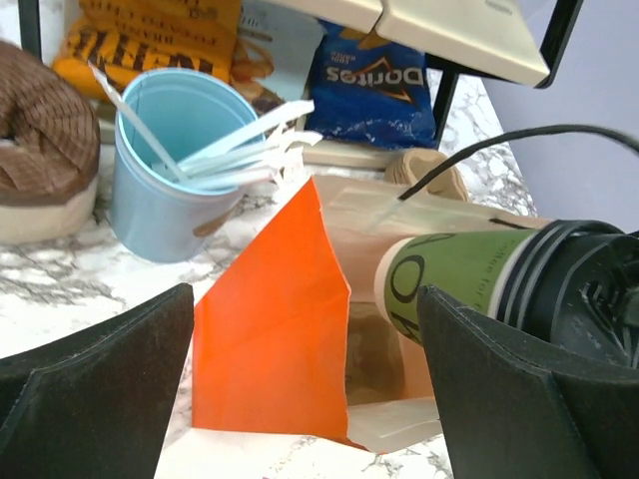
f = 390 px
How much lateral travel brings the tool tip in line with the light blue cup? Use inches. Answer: left by 4.7 inches
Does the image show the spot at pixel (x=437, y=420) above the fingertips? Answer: no
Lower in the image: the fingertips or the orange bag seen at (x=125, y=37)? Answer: the fingertips
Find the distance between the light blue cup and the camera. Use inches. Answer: 12.1 inches
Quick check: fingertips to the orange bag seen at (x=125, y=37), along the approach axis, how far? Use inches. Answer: 12.2 inches
